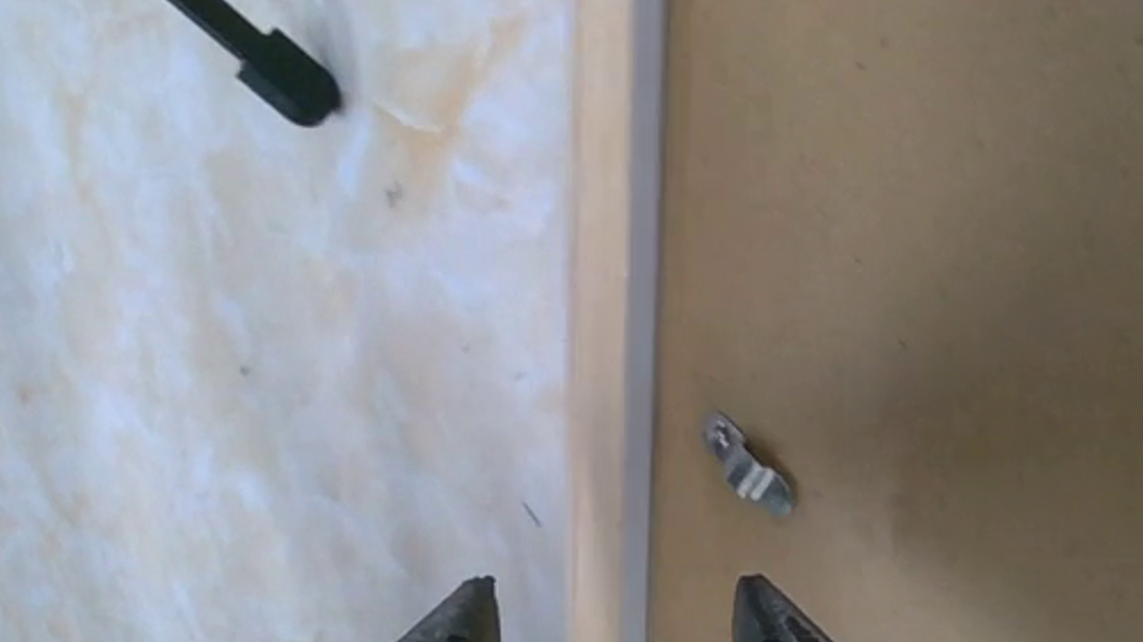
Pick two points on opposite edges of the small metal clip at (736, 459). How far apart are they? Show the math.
True size ≈ 2.3 cm
Edges: (707, 426), (786, 515)
Apparent size = √((786 - 707)² + (515 - 426)²) = 119 px
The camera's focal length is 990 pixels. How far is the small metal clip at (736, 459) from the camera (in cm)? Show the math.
Depth = focal length · true size / apparent size = 990 · 2.3 / 119 = 19.1 cm
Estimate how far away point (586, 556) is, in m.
0.223
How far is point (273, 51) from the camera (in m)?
0.230
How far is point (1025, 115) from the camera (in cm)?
14.0
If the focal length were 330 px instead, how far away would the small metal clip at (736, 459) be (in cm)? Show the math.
Depth = focal length · true size / apparent size = 330 · 2.3 / 119 = 6.4 cm
